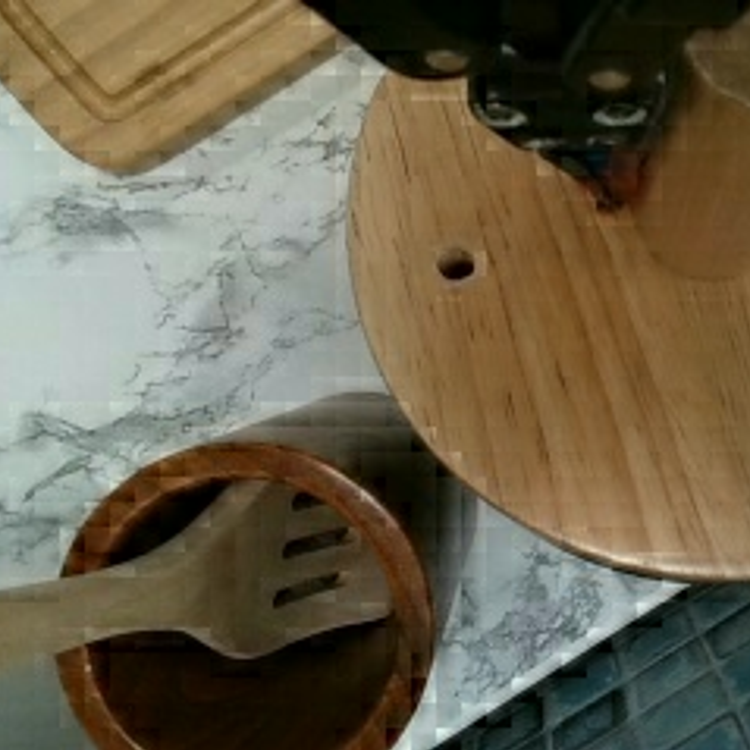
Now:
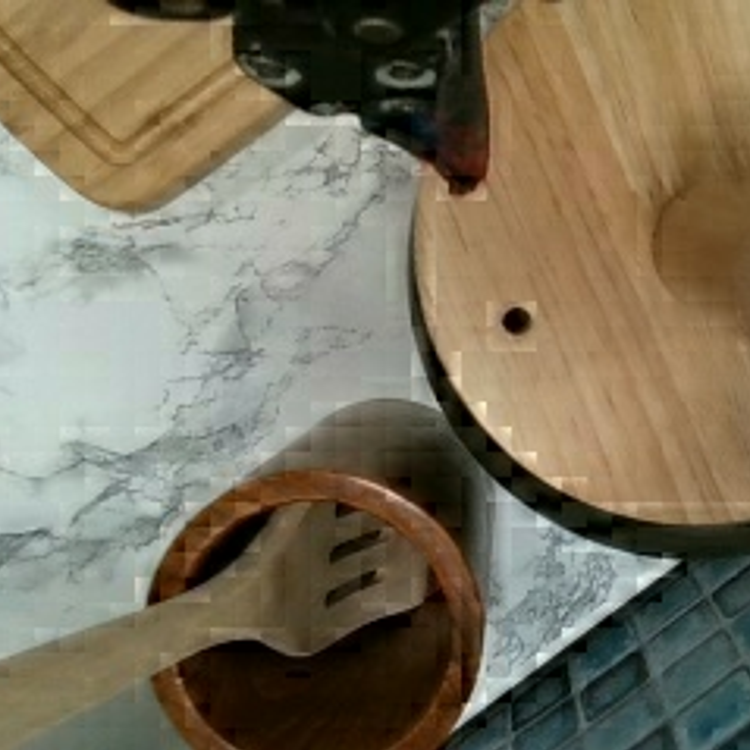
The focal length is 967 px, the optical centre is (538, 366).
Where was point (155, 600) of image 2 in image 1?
[69, 574]
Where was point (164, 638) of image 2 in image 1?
[71, 614]
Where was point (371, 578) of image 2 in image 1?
[334, 581]
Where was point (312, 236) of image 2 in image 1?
[305, 213]
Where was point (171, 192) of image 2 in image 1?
[159, 152]
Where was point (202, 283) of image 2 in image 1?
[186, 254]
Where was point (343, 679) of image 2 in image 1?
[286, 688]
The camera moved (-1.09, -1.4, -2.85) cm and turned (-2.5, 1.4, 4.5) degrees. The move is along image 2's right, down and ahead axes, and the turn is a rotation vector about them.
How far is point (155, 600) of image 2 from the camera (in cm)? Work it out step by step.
Match in image 1: (69, 574)
Lens distortion: small
Corrected for the turn = (69, 574) rotated by (2.5, -1.4, -4.5) degrees = (60, 570)
Disparity in x = 60 - 155 = -95 px
Pixels from centre = 60 - 538 = -478 px
Depth = (focal length * move right - pixels from centre * move ahead) / disparity = (967 * (-1.09) - (-478) * (-2.85)) / (-95) = (-1054.03 - 1362.3) / (-95) = -2416.33 / (-95) = 25.4 cm
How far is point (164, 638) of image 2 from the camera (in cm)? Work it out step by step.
Match in image 1: (71, 614)
Lens distortion: small
Corrected for the turn = (71, 614) rotated by (2.5, -1.4, -4.5) degrees = (66, 609)
Disparity in x = 66 - 164 = -98 px
Pixels from centre = 66 - 538 = -472 px
Depth = (focal length * move right - pixels from centre * move ahead) / disparity = (967 * (-1.09) - (-472) * (-2.85)) / (-98) = (-1054.03 - 1345.2) / (-98) = -2399.23 / (-98) = 24.5 cm
